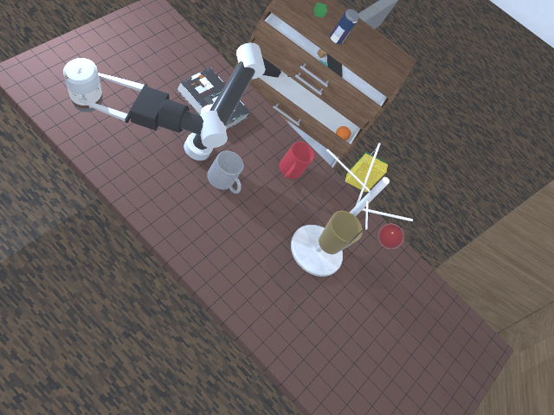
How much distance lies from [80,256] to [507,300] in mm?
1567

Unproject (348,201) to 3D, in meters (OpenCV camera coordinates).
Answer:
(0.213, -0.017, 2.176)

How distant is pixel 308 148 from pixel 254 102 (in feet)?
0.81

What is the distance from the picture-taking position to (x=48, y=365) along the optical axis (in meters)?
2.48

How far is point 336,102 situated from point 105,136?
1.43 m

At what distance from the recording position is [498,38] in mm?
4629

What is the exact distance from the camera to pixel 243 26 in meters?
3.73

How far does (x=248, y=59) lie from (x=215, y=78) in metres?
0.46

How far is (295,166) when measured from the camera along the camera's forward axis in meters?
2.06

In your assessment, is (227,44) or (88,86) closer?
(88,86)

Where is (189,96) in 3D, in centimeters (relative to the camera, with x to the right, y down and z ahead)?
(-25.3, -32.0, 210.4)

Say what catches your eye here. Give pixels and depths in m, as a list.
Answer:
- sponge [363, 169]: 1.992 m
- jar [83, 83]: 1.642 m

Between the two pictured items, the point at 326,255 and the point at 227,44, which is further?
the point at 227,44

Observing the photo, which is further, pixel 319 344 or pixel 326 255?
pixel 326 255

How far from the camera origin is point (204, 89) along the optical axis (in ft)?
6.96

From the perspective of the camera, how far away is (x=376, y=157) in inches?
78.31

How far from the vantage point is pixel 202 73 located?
2.15 meters

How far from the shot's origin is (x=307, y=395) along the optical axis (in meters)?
1.80
